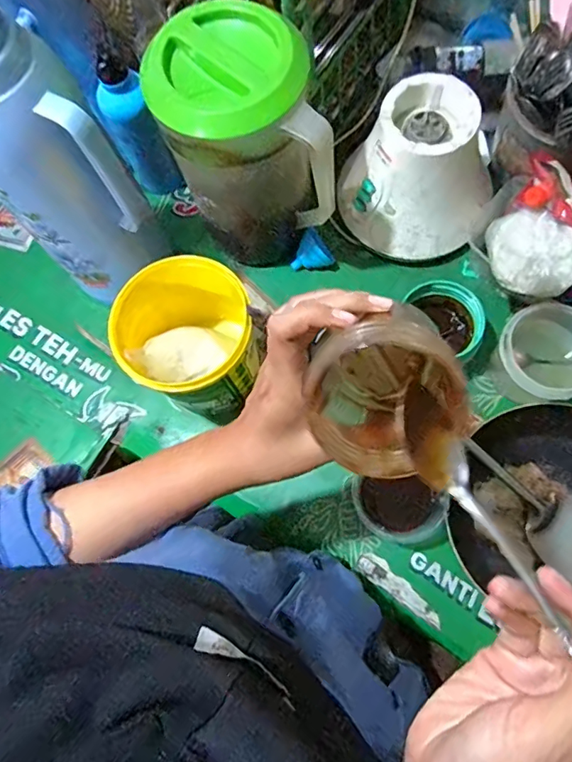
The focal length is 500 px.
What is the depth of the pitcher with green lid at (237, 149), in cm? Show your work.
Edge pixels: (173, 16), (293, 261)
True size ≈ 30.0 cm
Size in the image = √((293 − 173)² + (261 − 16)²) = 273 px
Distance = focal length × true size ÷ size in the image = 500 × 30.0 ÷ 273 = 54.9 cm
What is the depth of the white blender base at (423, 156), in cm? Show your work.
Edge pixels: (418, 74), (418, 263)
True size ≈ 22.6 cm
Size in the image = 263 − 74 = 189 px
Distance = focal length × true size ÷ size in the image = 500 × 22.6 ÷ 189 = 59.8 cm
